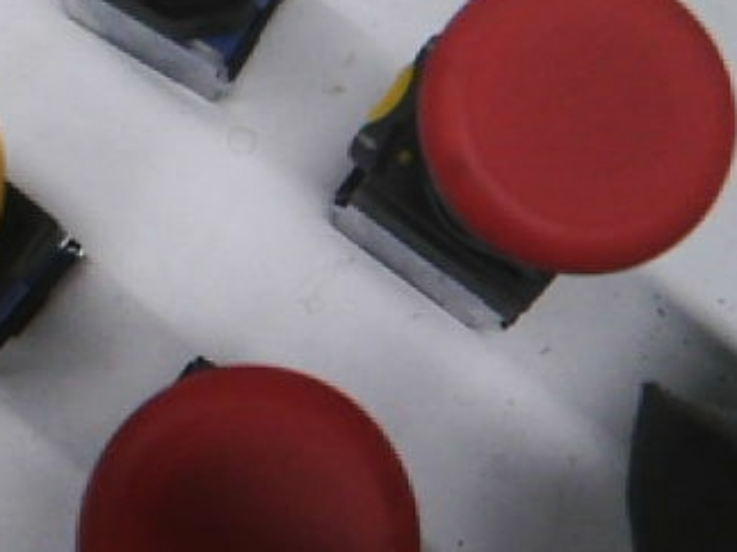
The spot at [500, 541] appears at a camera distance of 0.204 metres.
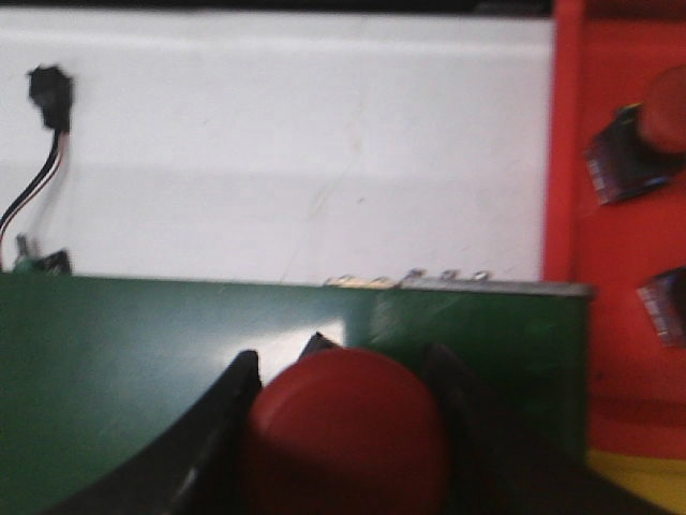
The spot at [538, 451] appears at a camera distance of 0.074 metres.
